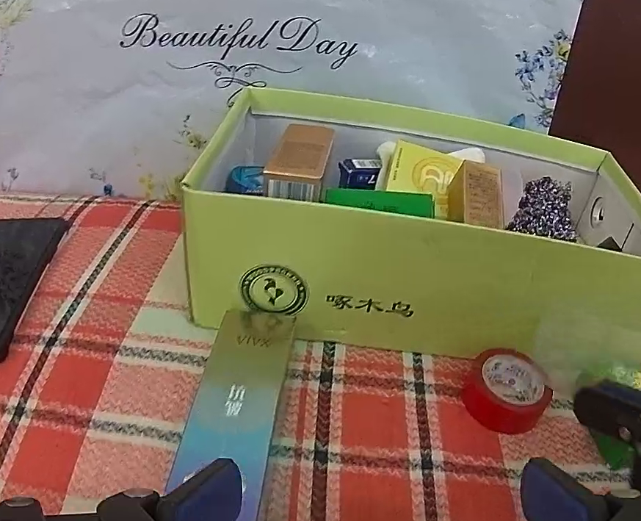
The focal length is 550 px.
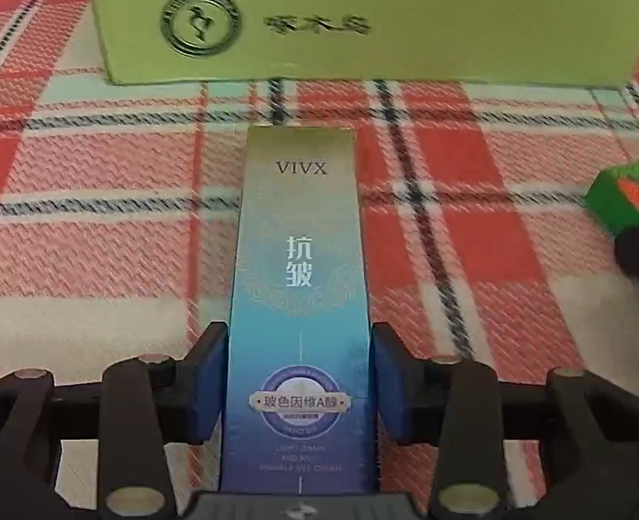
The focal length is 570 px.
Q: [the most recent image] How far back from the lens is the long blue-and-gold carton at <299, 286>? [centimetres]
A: 14.8 centimetres or so.
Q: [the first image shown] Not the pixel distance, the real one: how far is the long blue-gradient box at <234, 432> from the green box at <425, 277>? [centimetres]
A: It comes to 12.0 centimetres.
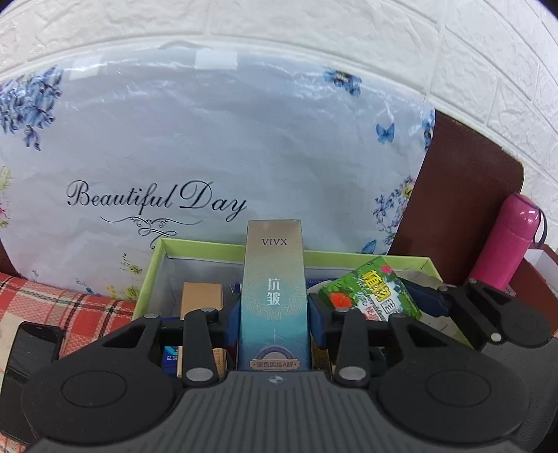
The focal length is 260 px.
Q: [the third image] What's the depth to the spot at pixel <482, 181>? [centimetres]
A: The camera is 22.1 centimetres from the spot at pixel <482, 181>.
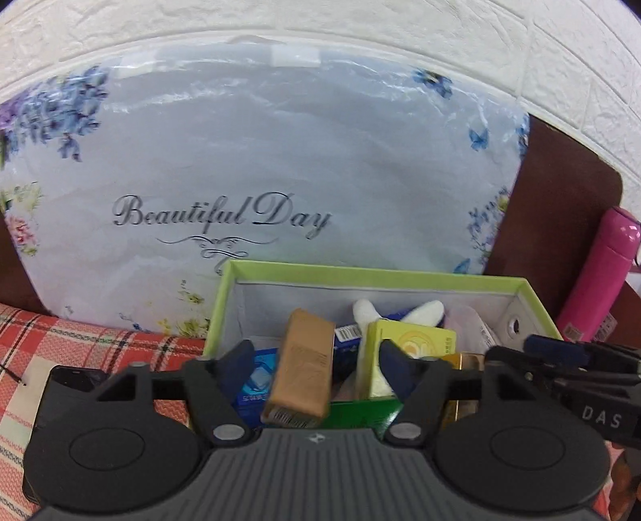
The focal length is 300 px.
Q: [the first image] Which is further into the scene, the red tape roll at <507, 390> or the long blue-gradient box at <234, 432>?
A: The more distant is the red tape roll.
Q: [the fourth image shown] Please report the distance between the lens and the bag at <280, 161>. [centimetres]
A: The camera is 18.9 centimetres from the bag at <280, 161>.
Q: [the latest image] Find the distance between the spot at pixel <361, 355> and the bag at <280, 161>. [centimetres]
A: It comes to 14.3 centimetres.
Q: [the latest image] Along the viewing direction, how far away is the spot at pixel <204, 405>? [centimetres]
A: 6.7 centimetres, roughly.
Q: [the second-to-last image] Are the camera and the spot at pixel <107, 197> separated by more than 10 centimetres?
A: Yes.
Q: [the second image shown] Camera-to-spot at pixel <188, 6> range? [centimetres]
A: Somewhere near 21.3 centimetres.
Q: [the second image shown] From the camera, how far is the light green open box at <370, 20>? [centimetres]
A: The camera is 22.8 centimetres from the light green open box at <370, 20>.
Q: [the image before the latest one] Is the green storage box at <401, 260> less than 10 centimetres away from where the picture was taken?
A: No.
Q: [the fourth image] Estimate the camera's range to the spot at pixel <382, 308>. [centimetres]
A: Estimated at 24.7 centimetres.
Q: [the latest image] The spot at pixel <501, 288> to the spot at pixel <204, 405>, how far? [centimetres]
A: About 27.3 centimetres, straight-line.
